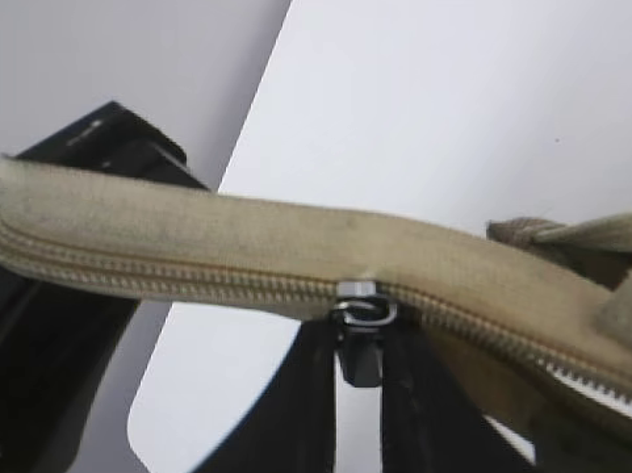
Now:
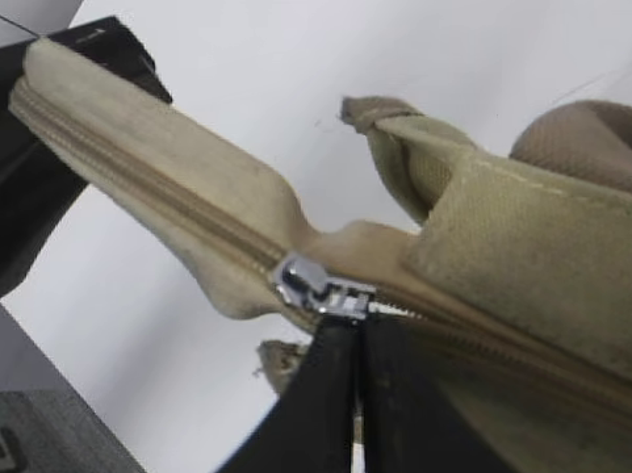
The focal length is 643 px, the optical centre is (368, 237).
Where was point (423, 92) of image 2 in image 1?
[570, 180]
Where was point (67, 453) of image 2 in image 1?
out of view
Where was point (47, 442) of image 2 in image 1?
out of view
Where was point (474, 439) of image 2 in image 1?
on the gripper
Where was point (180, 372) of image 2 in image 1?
out of view
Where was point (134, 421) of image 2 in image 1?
out of view
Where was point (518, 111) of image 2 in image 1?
out of view
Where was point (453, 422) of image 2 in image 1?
on the gripper
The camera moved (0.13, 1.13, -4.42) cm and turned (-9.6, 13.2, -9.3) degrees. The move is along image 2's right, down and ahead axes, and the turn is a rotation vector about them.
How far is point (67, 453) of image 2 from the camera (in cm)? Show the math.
Match in image 1: out of view, so can't triangulate
Depth by eye ≈ 138.9 cm
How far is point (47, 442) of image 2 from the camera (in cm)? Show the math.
Match in image 1: out of view, so can't triangulate
Depth by eye ≈ 141.9 cm
